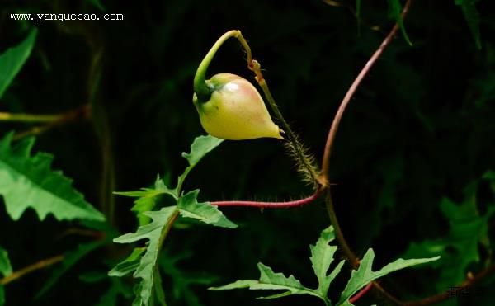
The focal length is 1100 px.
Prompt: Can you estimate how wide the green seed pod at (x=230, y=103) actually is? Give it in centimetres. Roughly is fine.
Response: Around 2 cm across.

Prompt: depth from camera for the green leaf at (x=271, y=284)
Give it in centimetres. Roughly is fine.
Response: Close to 31 cm.

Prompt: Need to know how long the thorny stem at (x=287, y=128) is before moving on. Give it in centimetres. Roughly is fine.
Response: Somewhere around 4 cm.

